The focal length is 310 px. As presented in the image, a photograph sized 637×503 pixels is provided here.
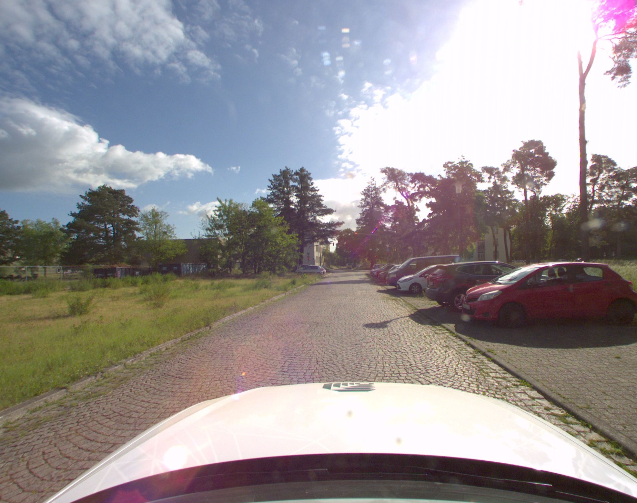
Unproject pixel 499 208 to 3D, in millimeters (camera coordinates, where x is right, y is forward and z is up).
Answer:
(43204, 71496, 10148)

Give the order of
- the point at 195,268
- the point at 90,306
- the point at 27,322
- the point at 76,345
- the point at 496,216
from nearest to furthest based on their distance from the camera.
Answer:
the point at 76,345 → the point at 27,322 → the point at 90,306 → the point at 195,268 → the point at 496,216

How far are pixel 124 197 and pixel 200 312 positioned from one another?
74.6 meters

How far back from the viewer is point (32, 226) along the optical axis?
71842mm

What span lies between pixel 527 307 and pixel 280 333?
5783 mm

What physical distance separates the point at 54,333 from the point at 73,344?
168 centimetres

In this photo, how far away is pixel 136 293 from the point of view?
747 inches

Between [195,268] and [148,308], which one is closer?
[148,308]

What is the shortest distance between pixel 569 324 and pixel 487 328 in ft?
6.33

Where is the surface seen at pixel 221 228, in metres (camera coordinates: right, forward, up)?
(-11.69, 39.71, 2.72)

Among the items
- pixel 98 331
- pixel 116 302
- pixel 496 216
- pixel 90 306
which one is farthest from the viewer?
pixel 496 216

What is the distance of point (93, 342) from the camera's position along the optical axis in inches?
264

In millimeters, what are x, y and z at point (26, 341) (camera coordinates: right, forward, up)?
(-6054, 7017, -1874)

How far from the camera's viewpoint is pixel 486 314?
23.3ft

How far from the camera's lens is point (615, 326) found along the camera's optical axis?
21.0ft

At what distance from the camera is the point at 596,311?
669cm

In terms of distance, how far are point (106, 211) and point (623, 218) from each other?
329 feet

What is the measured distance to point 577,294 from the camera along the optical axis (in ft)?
22.2

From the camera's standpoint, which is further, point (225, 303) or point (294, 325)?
point (225, 303)

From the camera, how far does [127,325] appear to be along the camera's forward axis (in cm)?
830

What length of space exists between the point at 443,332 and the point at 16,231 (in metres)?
94.8

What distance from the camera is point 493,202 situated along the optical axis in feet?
235

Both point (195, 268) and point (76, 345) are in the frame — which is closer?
point (76, 345)
